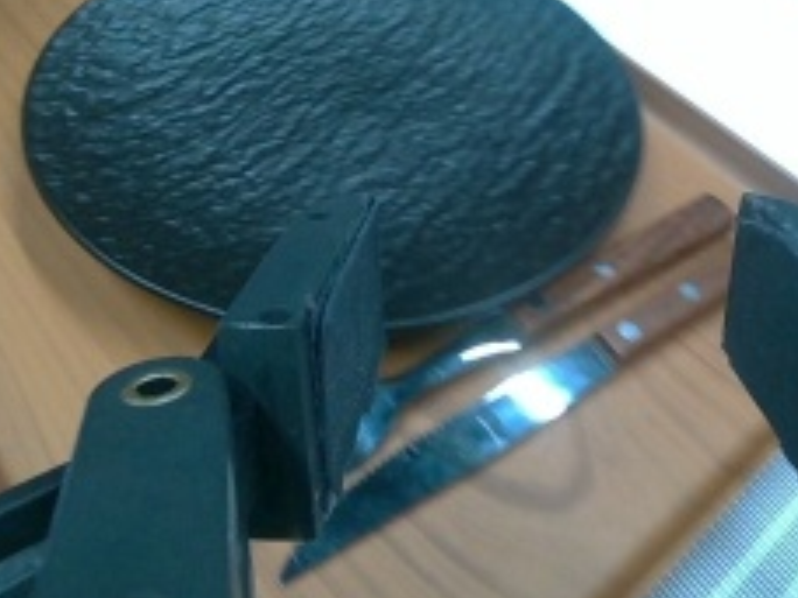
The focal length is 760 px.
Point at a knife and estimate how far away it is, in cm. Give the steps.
Pixel: (540, 393)
Endpoints: (491, 393), (522, 439)
Span in the image = sqrt((522 - 491)^2 + (439 - 393)^2) = 55 px
Actual span: about 1.6 cm
Depth = focal length * actual span / span in the image = 760 * 1.6 / 55 = 22.1 cm
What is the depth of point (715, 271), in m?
0.261
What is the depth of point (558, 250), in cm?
23.4
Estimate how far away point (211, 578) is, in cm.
5.1
